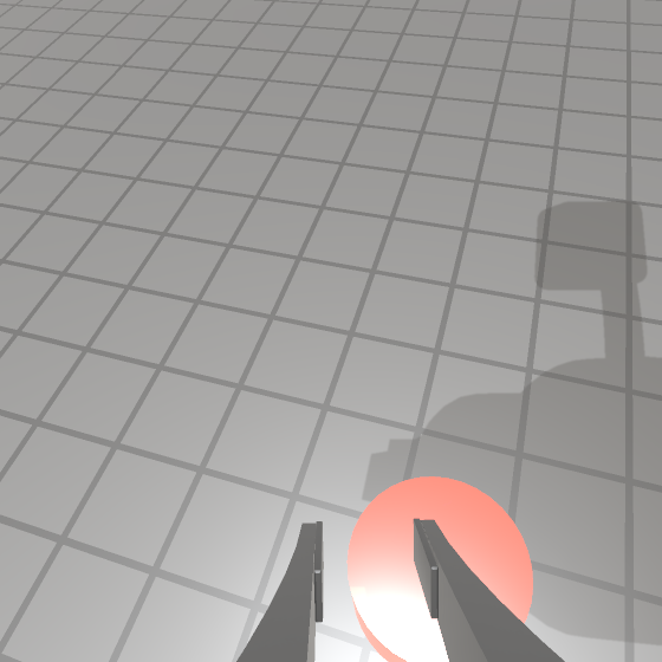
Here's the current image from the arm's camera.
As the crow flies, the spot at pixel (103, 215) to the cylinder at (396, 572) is 0.258 m.
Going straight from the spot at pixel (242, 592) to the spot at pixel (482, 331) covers 0.148 m.
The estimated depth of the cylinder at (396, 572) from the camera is 0.163 m.
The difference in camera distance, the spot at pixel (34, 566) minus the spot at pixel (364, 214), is -0.099 m.
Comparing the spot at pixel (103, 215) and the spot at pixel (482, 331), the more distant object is the spot at pixel (103, 215).
